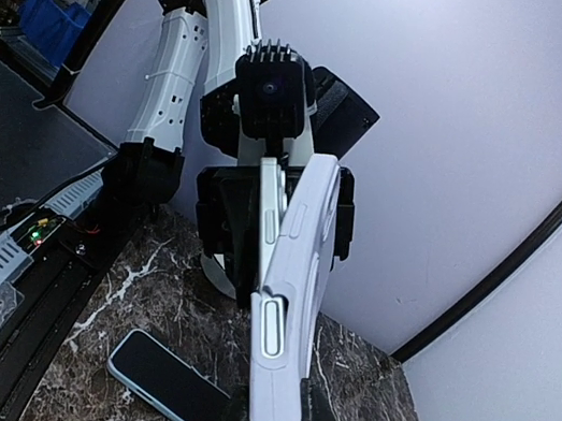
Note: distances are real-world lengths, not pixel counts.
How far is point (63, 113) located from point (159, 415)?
0.57 meters

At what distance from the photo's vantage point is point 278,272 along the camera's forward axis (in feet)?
0.35

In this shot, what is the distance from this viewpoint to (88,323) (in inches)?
14.02

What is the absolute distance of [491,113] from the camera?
64.9 centimetres

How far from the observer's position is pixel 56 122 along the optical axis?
56.9cm

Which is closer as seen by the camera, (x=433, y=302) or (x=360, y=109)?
(x=360, y=109)

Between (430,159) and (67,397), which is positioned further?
(430,159)

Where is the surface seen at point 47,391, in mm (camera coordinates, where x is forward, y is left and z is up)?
(263, 214, -166)

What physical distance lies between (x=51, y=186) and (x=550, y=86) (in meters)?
0.96

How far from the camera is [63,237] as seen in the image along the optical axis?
409mm

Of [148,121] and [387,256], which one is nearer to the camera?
[148,121]

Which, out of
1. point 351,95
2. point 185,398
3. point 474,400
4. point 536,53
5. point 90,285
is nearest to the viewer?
point 351,95

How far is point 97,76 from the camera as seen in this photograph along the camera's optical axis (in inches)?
23.82

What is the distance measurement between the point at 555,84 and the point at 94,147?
0.95 m

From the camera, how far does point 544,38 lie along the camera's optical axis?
22.57 inches

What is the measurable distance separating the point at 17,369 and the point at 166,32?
0.43 metres

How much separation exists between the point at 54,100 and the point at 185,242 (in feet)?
1.24

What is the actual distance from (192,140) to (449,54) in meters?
0.51

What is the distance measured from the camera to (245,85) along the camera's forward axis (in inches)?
7.49

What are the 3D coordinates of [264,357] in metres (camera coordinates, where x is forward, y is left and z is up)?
(0.085, 0.004, -0.036)

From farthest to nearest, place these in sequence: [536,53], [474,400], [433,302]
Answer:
1. [433,302]
2. [474,400]
3. [536,53]

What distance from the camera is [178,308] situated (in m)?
0.48

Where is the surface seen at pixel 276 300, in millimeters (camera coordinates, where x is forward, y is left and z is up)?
(98, 1, -24)
